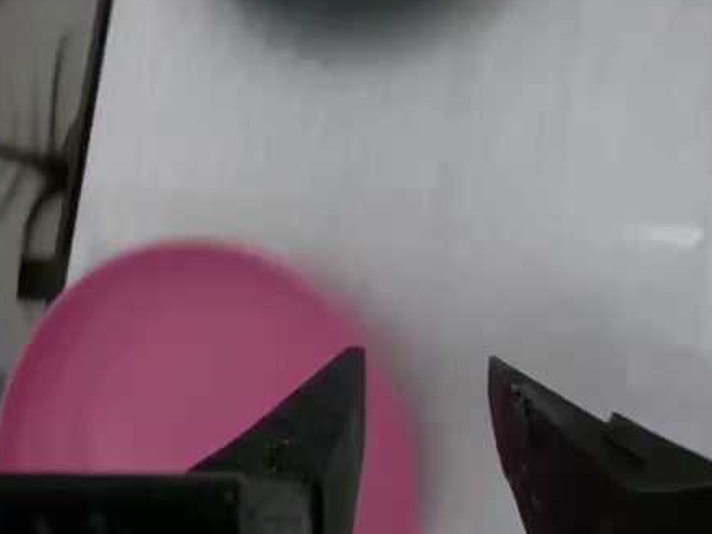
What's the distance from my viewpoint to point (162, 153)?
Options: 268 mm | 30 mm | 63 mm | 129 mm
268 mm
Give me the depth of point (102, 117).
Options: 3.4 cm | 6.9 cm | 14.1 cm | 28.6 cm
28.6 cm
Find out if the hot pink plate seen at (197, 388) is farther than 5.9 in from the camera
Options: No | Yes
Yes
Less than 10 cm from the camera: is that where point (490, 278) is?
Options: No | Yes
No
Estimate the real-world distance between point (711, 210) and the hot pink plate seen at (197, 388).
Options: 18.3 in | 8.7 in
8.7 in
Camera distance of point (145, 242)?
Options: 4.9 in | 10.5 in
10.5 in
